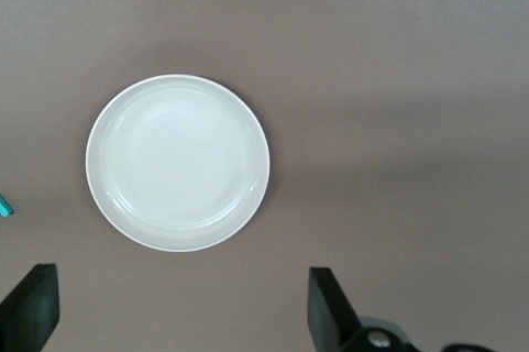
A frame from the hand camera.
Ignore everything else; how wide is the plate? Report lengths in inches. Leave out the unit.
7.8

